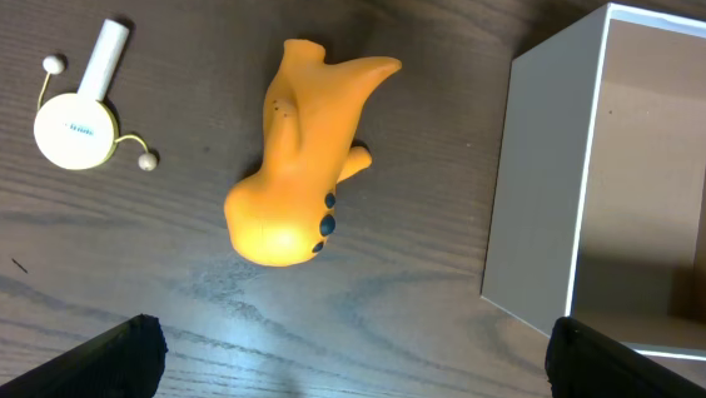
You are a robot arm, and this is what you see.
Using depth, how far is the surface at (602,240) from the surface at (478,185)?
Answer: Best guess: 116mm.
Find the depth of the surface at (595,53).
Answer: Estimated at 221mm.
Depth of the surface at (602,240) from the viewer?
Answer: 330mm from the camera.
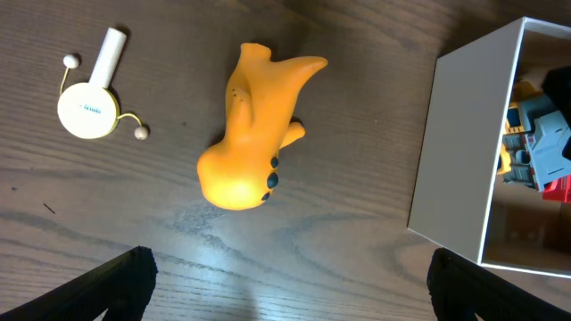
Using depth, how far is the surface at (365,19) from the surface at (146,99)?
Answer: Best guess: 233mm.
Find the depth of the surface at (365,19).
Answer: Estimated at 298mm.
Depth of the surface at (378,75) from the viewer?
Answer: 303mm from the camera.
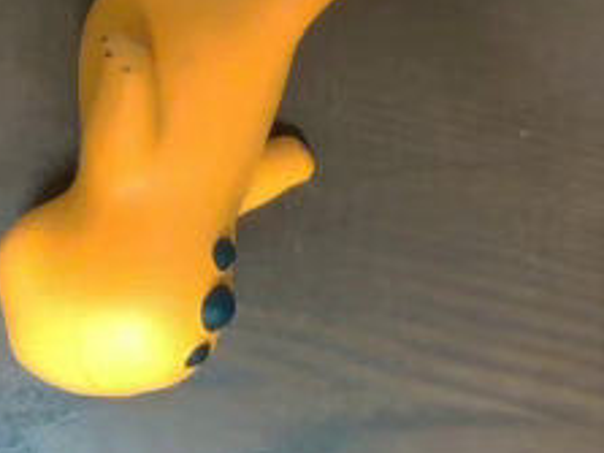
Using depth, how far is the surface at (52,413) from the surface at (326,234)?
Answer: Best guess: 110mm.
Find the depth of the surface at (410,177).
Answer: Estimated at 310mm.
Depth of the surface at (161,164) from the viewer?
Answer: 229mm from the camera.
